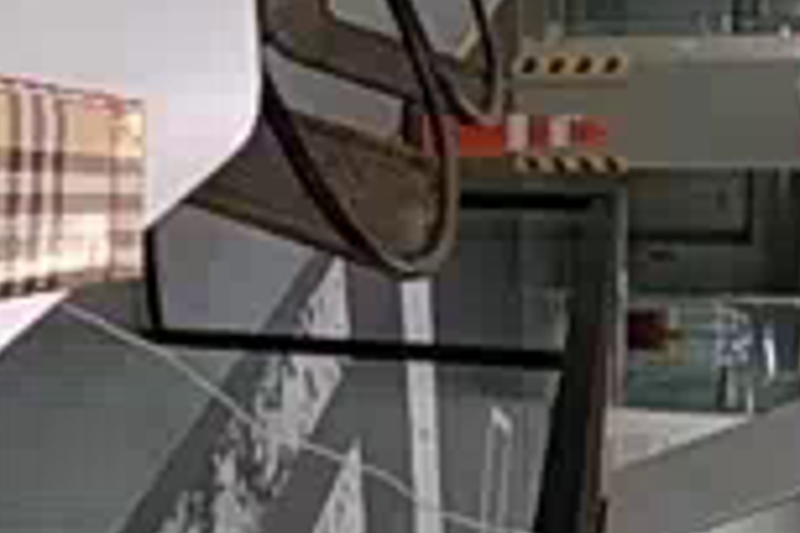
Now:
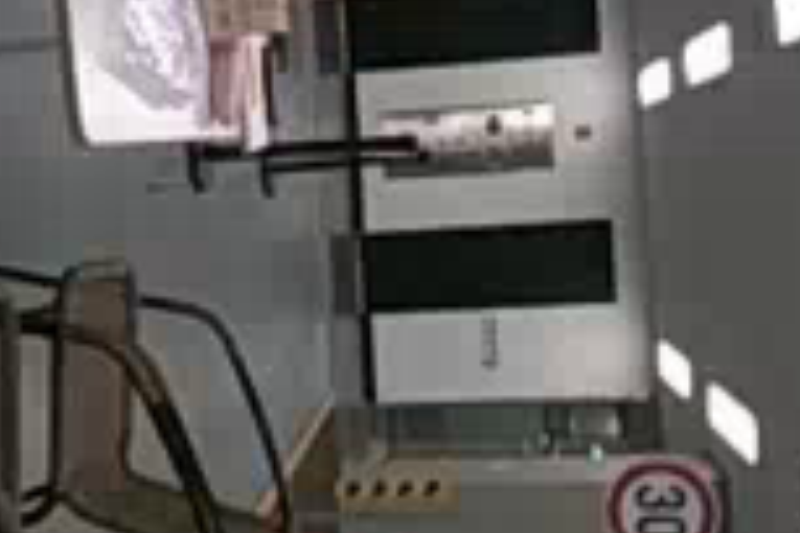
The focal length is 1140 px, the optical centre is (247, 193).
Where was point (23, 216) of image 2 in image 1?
out of view
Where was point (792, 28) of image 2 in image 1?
out of view
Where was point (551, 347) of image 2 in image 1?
out of view
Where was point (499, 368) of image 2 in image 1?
out of view
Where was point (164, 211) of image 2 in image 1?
out of view
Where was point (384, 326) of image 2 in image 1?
out of view
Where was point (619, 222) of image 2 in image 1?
out of view
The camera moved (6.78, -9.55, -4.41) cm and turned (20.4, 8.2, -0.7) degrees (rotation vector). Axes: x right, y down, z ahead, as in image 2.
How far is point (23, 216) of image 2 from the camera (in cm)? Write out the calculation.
In image 1: out of view, so can't triangulate
Depth ≈ 304.2 cm
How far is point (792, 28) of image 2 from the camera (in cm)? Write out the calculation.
In image 1: out of view, so can't triangulate
Depth ≈ 540.4 cm
